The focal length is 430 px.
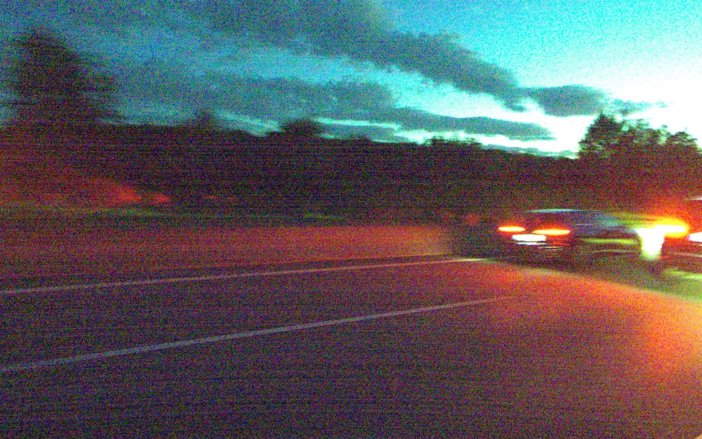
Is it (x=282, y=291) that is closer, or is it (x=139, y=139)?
(x=282, y=291)

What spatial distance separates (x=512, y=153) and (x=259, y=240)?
72.4m

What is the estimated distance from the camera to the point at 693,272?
5.93 metres

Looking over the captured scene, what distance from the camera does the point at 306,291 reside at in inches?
281

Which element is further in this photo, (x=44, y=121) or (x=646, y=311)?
(x=44, y=121)

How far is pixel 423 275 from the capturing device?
29.9ft

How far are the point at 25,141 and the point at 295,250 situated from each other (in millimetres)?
47444

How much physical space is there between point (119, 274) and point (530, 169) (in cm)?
6643

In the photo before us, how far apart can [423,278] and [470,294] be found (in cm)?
153

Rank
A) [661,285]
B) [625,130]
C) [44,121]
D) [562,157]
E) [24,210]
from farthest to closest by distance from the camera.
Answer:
[562,157] → [625,130] → [44,121] → [24,210] → [661,285]

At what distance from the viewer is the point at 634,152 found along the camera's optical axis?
2893 inches

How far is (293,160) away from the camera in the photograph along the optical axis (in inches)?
1752

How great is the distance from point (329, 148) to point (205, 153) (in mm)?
13034

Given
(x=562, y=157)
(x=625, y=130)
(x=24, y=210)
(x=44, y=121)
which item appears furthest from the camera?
(x=562, y=157)

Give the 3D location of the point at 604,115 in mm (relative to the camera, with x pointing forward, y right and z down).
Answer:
(71385, 41043, -16251)

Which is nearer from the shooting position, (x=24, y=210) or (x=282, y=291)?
(x=282, y=291)

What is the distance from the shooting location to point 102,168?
4638 cm

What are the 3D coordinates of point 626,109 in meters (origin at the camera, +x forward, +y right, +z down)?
(71.21, 44.54, -17.21)

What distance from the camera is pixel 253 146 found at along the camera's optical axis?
47.8 m

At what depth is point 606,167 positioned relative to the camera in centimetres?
6881

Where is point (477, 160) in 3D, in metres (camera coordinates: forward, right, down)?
(59.45, 17.18, -7.80)

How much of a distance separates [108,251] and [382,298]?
5509mm

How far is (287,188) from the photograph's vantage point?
145ft
